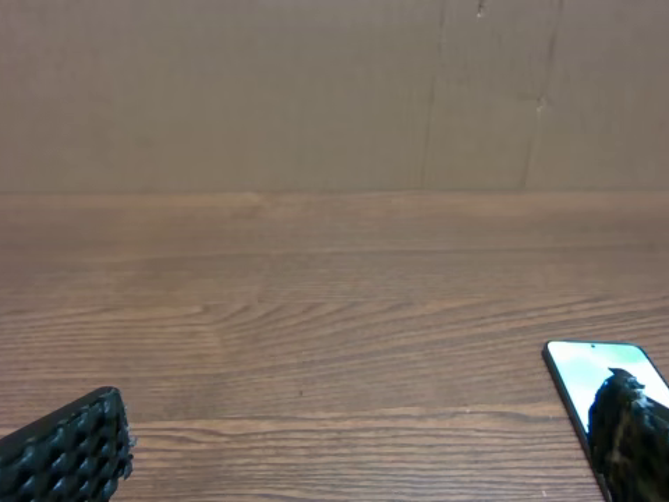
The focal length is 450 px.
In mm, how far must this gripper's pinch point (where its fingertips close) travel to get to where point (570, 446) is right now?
246

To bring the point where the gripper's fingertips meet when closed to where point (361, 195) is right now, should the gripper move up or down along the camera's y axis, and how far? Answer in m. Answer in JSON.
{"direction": "up", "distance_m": 0.107}

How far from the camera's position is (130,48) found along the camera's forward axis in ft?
1.741

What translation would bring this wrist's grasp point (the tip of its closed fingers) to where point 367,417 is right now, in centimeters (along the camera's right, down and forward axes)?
(1.9, 7.4, 19.8)

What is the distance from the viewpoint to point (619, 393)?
0.082 meters

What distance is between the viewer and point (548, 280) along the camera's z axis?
1.424 ft

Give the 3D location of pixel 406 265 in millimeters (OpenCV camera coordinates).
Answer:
(73, 15, 455)

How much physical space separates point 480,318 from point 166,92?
1.467ft

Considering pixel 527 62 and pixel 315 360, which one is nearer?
pixel 315 360

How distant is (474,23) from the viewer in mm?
534

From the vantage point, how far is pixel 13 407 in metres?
0.299

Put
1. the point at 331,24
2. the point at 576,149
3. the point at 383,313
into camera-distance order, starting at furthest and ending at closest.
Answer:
1. the point at 576,149
2. the point at 331,24
3. the point at 383,313

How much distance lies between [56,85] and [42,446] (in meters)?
0.598

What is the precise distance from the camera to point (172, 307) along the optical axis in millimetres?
392

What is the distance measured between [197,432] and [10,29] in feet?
1.682

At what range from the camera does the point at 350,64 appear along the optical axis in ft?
1.804

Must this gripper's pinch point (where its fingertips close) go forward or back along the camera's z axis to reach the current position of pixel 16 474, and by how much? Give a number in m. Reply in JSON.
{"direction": "back", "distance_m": 0.029}

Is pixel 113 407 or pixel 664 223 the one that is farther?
pixel 664 223

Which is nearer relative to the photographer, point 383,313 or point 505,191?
point 383,313

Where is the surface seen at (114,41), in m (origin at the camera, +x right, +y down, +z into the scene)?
(-0.253, -0.242, 0.527)

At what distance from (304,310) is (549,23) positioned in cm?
45.8

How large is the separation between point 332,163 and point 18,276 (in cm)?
37.0

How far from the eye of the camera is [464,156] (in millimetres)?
608

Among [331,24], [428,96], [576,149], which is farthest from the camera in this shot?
[576,149]

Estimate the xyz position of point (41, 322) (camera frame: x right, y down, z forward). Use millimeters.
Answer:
(-239, 59, 375)

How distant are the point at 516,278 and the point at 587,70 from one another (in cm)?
32.0

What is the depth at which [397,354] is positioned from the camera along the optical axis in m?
0.344
